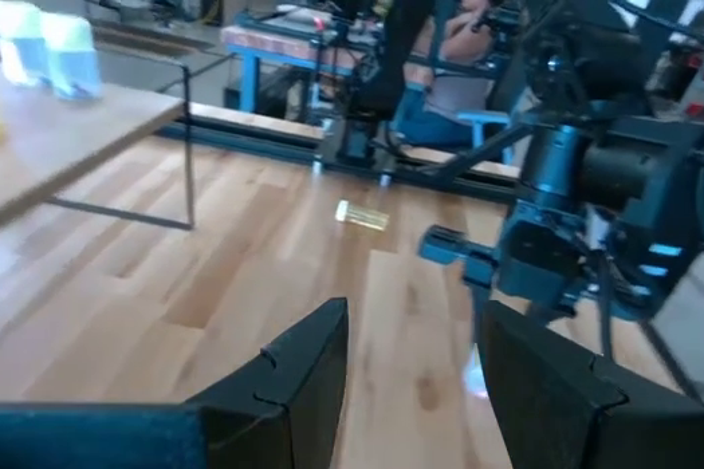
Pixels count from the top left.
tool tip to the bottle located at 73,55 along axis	29.4cm
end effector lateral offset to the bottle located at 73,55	Left by 26.9cm
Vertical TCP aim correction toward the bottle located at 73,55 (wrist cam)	Up
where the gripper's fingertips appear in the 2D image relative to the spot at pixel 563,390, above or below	Above
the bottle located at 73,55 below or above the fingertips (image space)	Above
